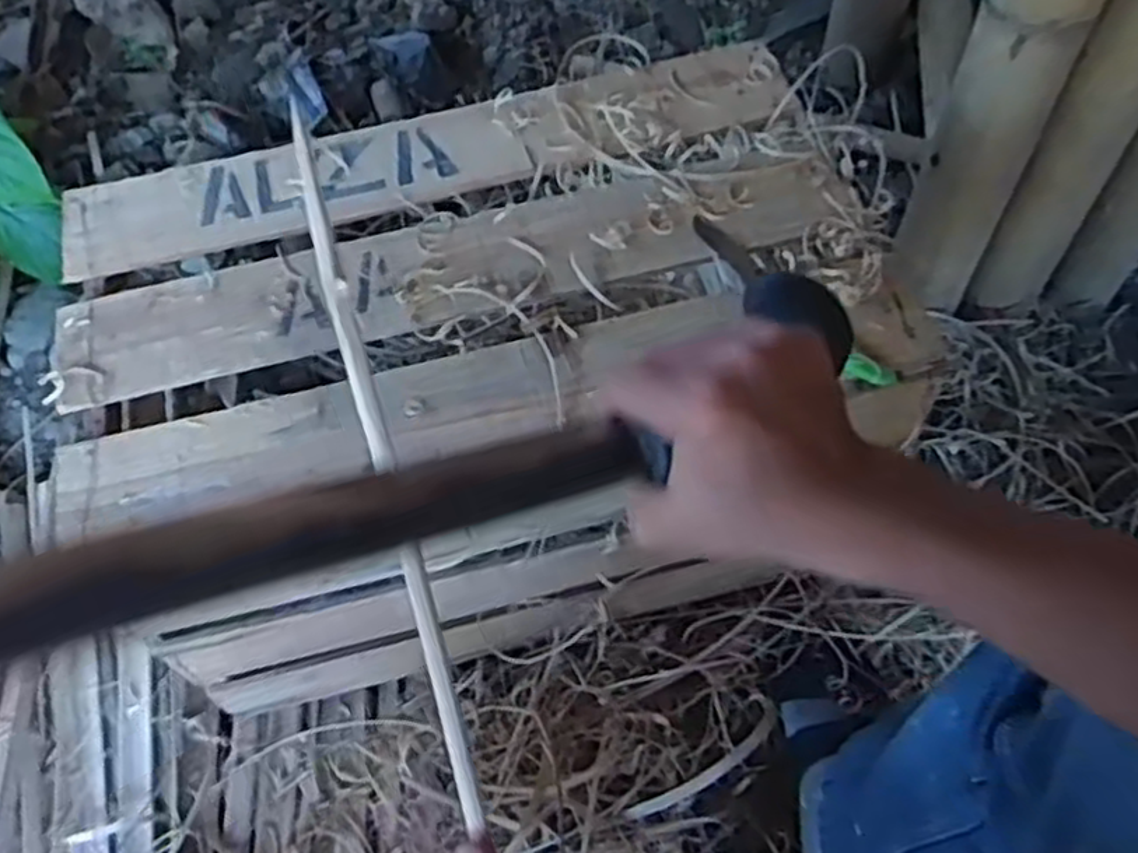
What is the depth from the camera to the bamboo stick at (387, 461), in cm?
34.9
